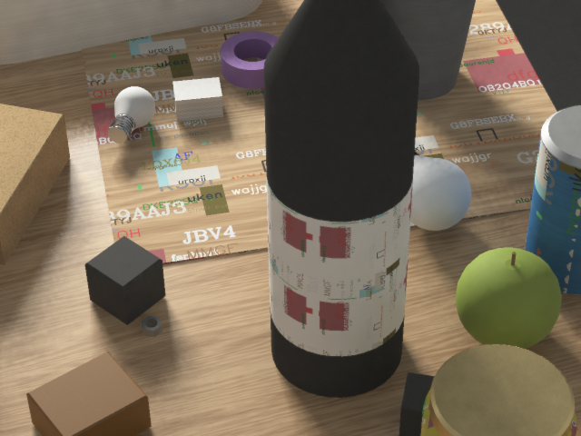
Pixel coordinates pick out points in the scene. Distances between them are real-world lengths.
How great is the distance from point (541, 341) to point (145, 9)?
0.461 metres

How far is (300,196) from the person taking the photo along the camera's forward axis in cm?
83.5

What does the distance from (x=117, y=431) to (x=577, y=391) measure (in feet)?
0.979

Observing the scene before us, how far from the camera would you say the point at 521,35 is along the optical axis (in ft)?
9.094

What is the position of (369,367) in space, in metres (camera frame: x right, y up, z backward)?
(0.051, -0.096, -0.930)

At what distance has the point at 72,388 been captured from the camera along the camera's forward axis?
910mm

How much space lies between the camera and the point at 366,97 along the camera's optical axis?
785 millimetres

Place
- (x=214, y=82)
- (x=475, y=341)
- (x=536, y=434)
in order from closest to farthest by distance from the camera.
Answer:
(x=536, y=434) < (x=475, y=341) < (x=214, y=82)

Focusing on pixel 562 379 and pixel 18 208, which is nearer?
pixel 562 379

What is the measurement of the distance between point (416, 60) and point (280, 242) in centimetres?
14.1

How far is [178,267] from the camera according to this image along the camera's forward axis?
103.4cm

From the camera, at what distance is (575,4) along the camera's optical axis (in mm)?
2849

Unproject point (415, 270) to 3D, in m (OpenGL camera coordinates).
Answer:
(0.089, -0.037, -1.029)

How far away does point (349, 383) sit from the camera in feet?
3.066

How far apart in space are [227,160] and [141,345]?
19.8 cm

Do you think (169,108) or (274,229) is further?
(169,108)

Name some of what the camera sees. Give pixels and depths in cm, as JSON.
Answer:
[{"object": "block", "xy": [198, 99], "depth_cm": 114.2}]

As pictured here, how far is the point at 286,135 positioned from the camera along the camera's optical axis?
81.2 centimetres
